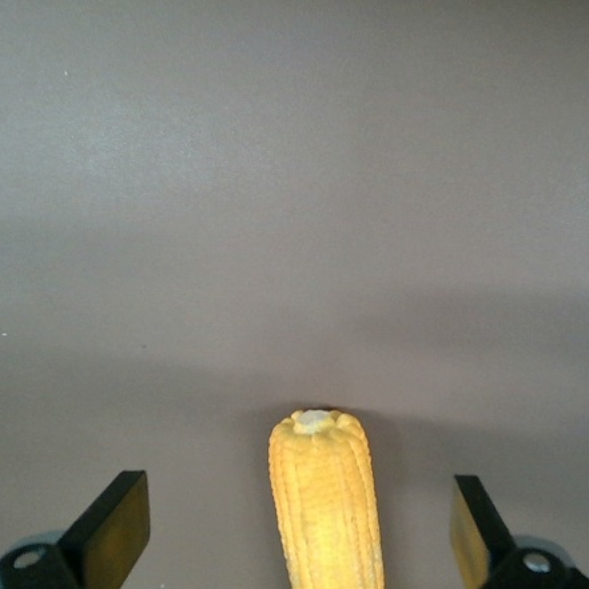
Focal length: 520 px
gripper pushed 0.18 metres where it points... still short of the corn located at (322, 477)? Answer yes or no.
No.
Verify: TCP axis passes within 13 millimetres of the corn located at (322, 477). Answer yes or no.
No.
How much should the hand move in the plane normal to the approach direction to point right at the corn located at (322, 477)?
0.004 metres right, 0.033 metres down.
